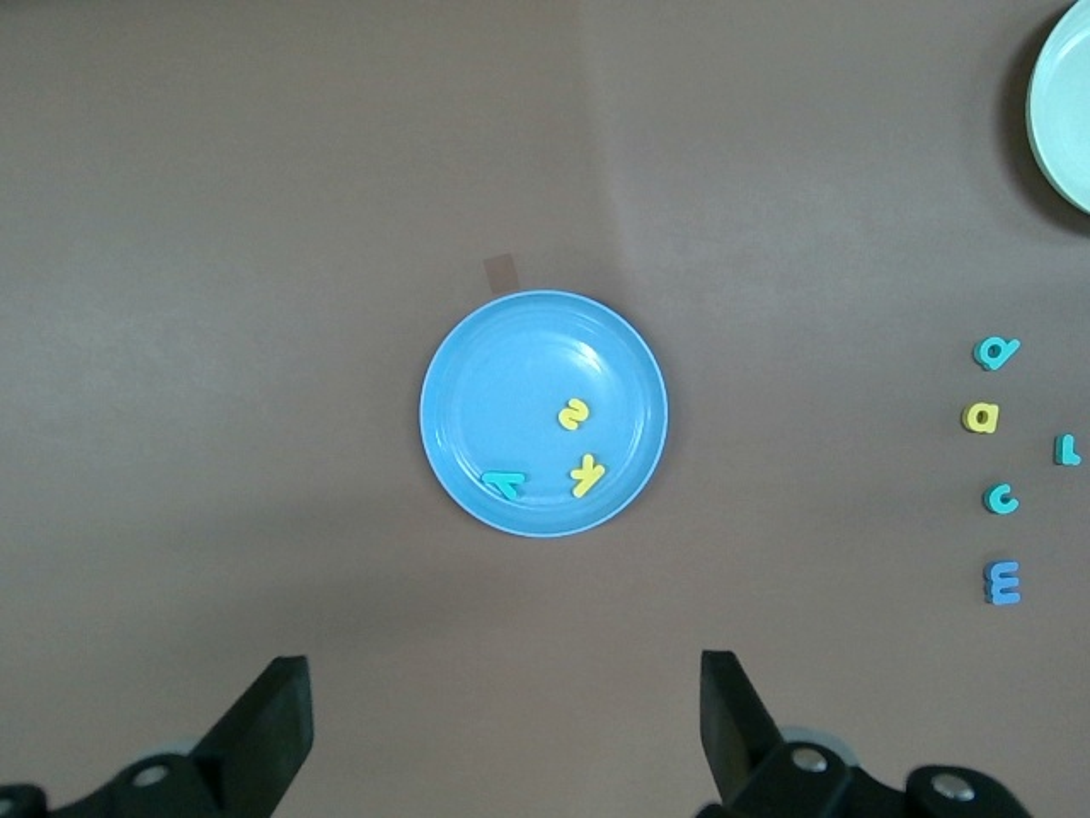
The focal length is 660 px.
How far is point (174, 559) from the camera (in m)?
0.558
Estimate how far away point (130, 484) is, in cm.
55.3
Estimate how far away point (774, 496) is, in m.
0.558
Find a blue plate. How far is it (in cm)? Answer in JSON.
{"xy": [535, 350], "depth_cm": 54.0}
